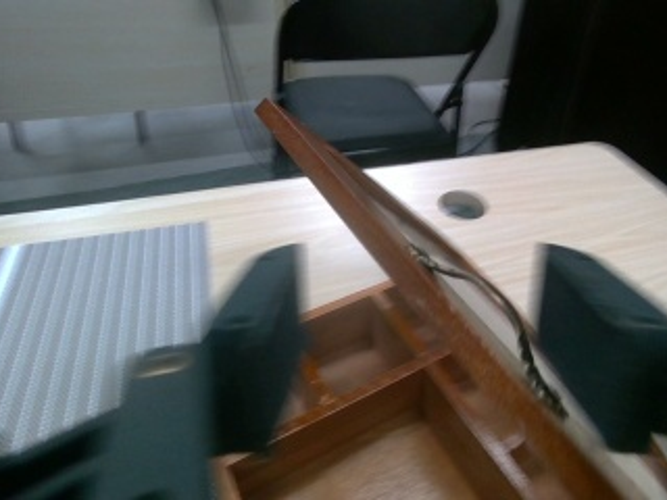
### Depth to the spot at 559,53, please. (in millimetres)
1217 millimetres

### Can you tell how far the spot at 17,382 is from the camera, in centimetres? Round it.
31 centimetres

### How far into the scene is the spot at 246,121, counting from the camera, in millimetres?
1545 millimetres

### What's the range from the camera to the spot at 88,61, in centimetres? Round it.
130 centimetres

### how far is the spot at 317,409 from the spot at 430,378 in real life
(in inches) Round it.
3 inches

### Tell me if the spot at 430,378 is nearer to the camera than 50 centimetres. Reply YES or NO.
YES

